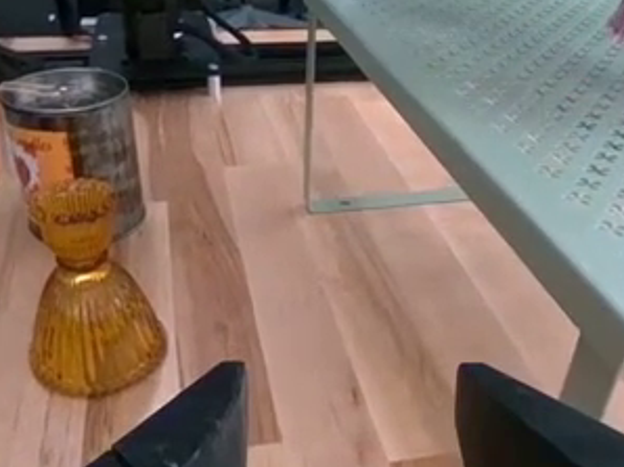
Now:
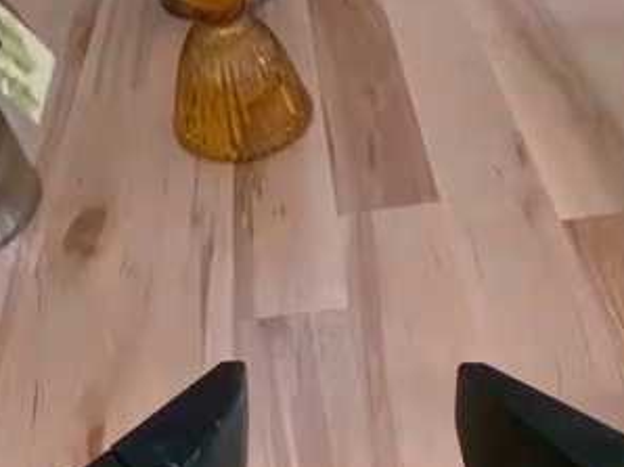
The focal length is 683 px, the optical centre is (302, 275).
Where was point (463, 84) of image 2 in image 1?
[306, 324]
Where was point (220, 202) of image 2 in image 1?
[70, 439]
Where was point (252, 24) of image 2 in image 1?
[111, 269]
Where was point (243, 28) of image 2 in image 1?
[103, 274]
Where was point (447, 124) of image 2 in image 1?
[290, 363]
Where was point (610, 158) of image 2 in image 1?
[431, 400]
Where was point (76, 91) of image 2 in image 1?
out of view
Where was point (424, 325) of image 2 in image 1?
out of view
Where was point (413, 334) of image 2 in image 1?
out of view
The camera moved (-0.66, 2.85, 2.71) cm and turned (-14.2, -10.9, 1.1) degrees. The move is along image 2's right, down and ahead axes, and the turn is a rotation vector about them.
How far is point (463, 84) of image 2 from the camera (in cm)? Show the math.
Match in image 1: (306, 324)
Lens distortion: small
Corrected for the turn = (306, 324) rotated by (14.2, 10.9, -1.1) degrees = (439, 151)
Shift in y = 151 - 84 = 67 px
Pixels from centre = 151 - 275 = -124 px
Depth = (focal length * move down - pixels from centre * move ahead) / shift = (683 * 2.85 - (-124) * 2.71) / 67 = (1946.55 - (-336.04)) / 67 = 2282.59 / 67 = 34.1 cm
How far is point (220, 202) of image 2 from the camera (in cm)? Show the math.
Match in image 1: (70, 439)
Lens distortion: small
Corrected for the turn = (70, 439) rotated by (14.2, 10.9, -1.1) degrees = (214, 266)
Shift in y = 266 - 202 = 64 px
Pixels from centre = 266 - 275 = -9 px
Depth = (focal length * move down - pixels from centre * move ahead) / shift = (683 * 2.85 - (-9) * 2.71) / 64 = (1946.55 - (-24.39)) / 64 = 1970.94 / 64 = 30.8 cm
